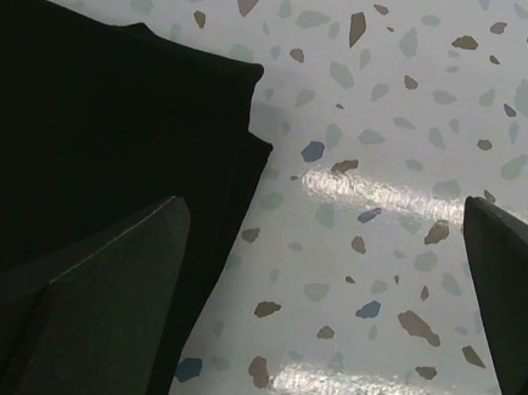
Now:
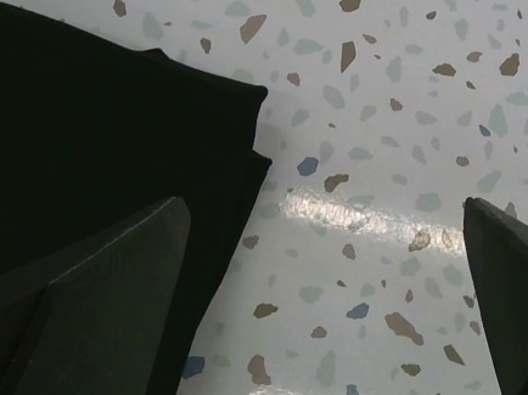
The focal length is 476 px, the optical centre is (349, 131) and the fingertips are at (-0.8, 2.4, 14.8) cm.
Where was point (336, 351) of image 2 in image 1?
[345, 353]
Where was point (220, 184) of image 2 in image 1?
[212, 174]
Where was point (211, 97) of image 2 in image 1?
[200, 78]
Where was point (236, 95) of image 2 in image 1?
[229, 75]
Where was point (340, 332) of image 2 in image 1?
[348, 332]
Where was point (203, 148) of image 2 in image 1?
[193, 135]
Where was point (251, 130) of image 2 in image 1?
[245, 114]
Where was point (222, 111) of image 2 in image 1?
[214, 93]
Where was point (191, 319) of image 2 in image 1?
[186, 317]
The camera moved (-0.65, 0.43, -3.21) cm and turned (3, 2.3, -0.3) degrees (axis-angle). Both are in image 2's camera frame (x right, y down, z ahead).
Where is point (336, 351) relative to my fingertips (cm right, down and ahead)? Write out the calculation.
In image 1: (345, 353)
Lens distortion: small
Corrected for the turn = (345, 353) rotated by (-3, -2.3, 0.3) degrees = (324, 384)
Shift in y = 384 - 351 = 33 px
Pixels from centre = 384 - 131 = 253 px
Depth = (focal length * move down - pixels from centre * move ahead) / shift = (476 * 0.43 - 253 * (-3.21)) / 33 = (204.68 - (-812.13)) / 33 = 1016.81 / 33 = 30.8 cm
Right of the camera = (x - centre x) * depth / focal length = (336 - 349) * 30.8 / 476 = -0.8 cm
Down from the camera = (y - centre y) * depth / focal length = (351 - 131) * 30.8 / 476 = 14.2 cm
From the fingertips = (right, down, depth) - fingertips = (-0.8, 14.2, 30.8) - (-0.8, 2.4, 14.8) = (0.0, 11.8, 16.0) cm
Would the fingertips close on that exact spot? no
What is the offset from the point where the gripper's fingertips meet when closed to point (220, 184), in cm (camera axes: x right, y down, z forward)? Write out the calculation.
In image 1: (212, 174)
Lens distortion: small
Corrected for the turn = (212, 174) rotated by (-3, -2.3, 0.3) degrees = (190, 199)
Shift in x = 190 - 220 = -30 px
Pixels from centre = 190 - 349 = -159 px
Depth = (focal length * move right - pixels from centre * move ahead) / shift = (476 * (-0.65) - (-159) * (-3.21)) / (-30) = (-309.4 - 510.39) / (-30) = -819.79 / (-30) = 27.3 cm
Right of the camera = (x - centre x) * depth / focal length = (220 - 349) * 27.3 / 476 = -7.4 cm
Down from the camera = (y - centre y) * depth / focal length = (184 - 131) * 27.3 / 476 = 3.0 cm
From the fingertips = (right, down, depth) - fingertips = (-7.4, 3.0, 27.3) - (-0.8, 2.4, 14.8) = (-6.6, 0.6, 12.5) cm
Would the fingertips close on that exact spot? no
